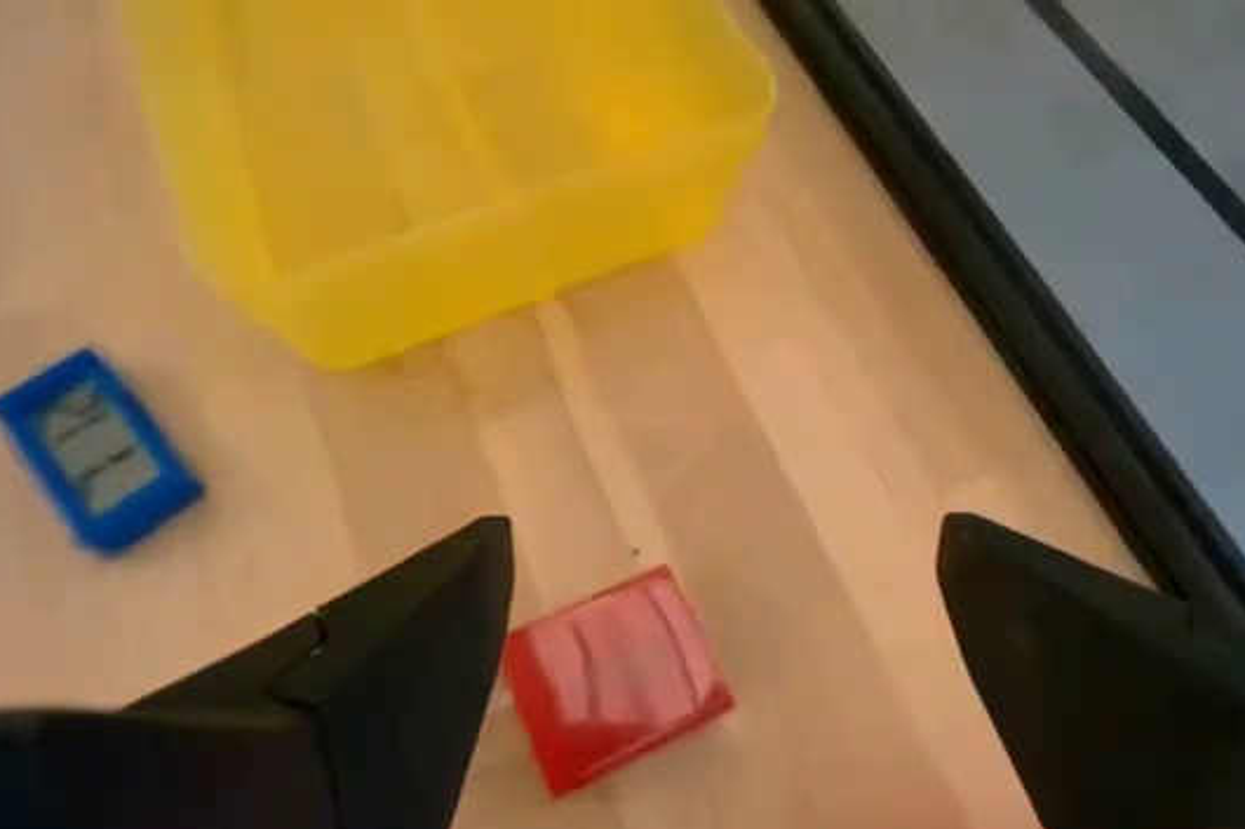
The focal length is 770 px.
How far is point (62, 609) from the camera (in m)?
0.231
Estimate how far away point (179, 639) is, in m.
0.230
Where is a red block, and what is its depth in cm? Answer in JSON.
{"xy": [614, 677], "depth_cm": 20.8}
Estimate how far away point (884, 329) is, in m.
0.292
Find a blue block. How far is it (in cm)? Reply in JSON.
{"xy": [97, 449], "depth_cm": 24.0}
